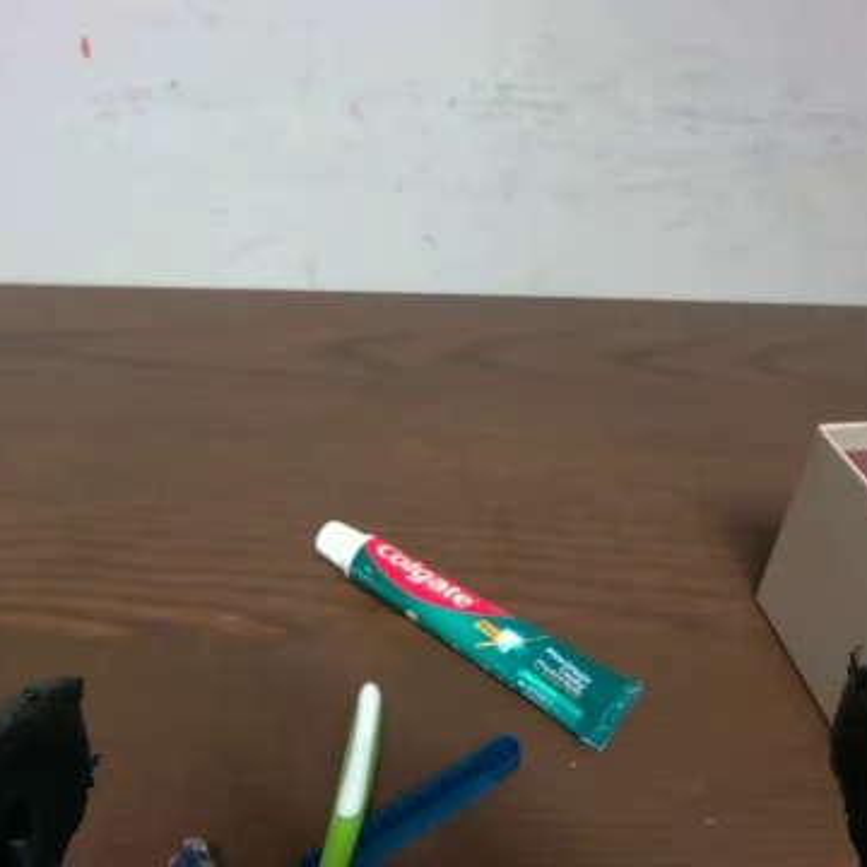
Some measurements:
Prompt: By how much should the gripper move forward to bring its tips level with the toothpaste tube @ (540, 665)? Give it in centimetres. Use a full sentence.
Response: In the gripper's forward direction, the gap from the tips to the toothpaste tube @ (540, 665) measures 15.3 cm.

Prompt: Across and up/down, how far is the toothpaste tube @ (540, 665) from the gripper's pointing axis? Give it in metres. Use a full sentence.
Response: Aligning the claw with the toothpaste tube @ (540, 665) in the gripper's frame takes 0.036 m to the right and 0.133 m down.

